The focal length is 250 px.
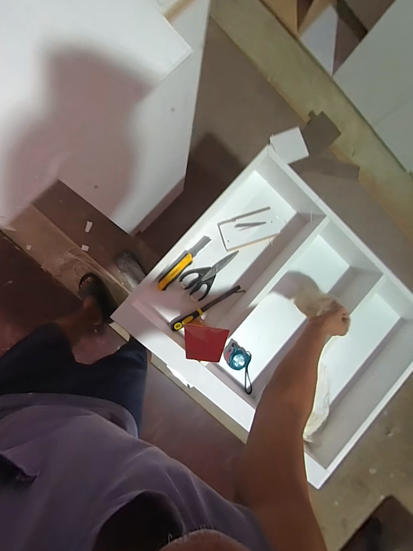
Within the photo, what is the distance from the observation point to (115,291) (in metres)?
1.25

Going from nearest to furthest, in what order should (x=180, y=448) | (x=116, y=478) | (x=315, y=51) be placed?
(x=116, y=478), (x=180, y=448), (x=315, y=51)

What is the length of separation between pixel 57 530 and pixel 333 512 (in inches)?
75.96

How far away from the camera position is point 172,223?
125.6 centimetres

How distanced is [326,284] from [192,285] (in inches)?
18.25

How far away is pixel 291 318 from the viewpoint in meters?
0.77

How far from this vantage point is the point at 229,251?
797 mm

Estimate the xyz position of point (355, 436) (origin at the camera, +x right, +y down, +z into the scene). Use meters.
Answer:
(0.528, 0.571, 0.881)

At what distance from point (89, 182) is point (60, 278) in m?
0.91

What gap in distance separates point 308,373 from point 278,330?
0.967 ft

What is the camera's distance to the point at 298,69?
1369 millimetres

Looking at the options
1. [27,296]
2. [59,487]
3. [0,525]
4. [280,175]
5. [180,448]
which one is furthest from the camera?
[180,448]

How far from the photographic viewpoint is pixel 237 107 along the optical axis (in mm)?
1272

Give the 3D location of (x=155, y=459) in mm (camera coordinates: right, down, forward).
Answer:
(-56, 203, 275)

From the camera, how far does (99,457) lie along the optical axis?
26.3 cm

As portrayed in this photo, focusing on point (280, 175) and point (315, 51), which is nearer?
point (280, 175)

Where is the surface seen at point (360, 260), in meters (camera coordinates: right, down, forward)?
(0.498, -0.048, 0.802)

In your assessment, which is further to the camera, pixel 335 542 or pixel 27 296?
pixel 335 542

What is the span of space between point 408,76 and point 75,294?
1906 mm

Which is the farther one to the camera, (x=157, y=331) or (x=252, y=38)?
(x=252, y=38)

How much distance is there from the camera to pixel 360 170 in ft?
4.49

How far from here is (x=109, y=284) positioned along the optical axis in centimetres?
124.2

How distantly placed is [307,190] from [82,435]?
762mm
